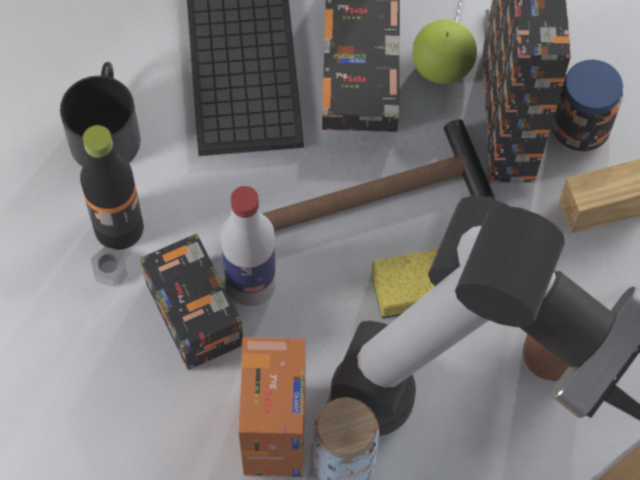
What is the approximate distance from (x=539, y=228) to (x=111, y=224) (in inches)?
25.50

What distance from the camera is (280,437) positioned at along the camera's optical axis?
5.688ft

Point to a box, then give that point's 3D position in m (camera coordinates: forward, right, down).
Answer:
[361, 65], at (2.042, 0.051, -0.215)

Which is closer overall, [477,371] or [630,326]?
[630,326]

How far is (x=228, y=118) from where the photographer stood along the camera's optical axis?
80.16 inches

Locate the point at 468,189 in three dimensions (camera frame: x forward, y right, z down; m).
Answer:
(2.002, 0.180, -0.061)

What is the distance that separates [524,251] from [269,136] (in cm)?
66.6

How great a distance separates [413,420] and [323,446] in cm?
18.0

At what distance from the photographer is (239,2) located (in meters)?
2.105

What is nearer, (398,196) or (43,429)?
(43,429)

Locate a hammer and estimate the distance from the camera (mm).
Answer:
(395, 183), 1992 mm

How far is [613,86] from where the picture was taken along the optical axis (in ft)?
6.415

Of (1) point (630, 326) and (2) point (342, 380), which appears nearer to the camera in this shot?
(1) point (630, 326)

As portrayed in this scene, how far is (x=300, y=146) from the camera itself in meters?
2.033

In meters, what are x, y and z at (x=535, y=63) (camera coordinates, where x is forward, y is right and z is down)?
(1.760, 0.229, -0.188)

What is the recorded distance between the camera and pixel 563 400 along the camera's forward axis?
157.3 cm

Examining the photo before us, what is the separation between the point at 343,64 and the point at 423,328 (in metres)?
0.544

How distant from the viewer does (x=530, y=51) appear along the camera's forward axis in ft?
5.734

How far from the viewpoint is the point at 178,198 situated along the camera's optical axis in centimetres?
200.9
